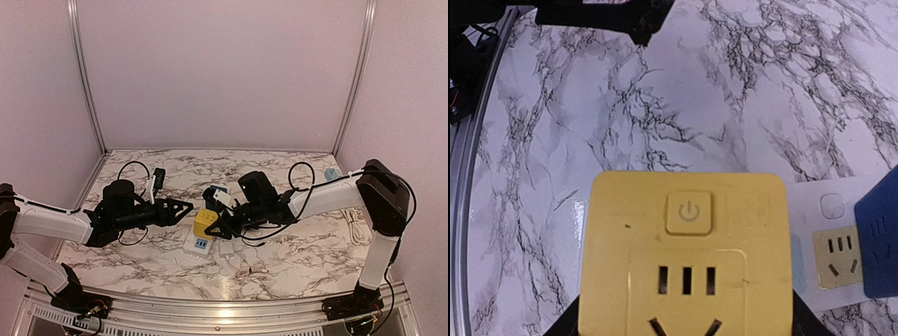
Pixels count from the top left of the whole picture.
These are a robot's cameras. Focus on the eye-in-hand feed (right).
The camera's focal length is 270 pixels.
range to the yellow cube plug @ (686, 263) (mm) = 69
Euclidean distance the square power button @ (688, 212) to the yellow cube plug @ (686, 263) (mm) = 14
farther of the spot at (541, 238) and the spot at (725, 76) = spot at (725, 76)
camera proximity the spot at (660, 68) vs the square power button @ (688, 212) = square power button @ (688, 212)
the spot at (468, 214) depth (from camera) (mm) = 220
real distance the spot at (660, 68) to the spot at (725, 76) (mm) = 67
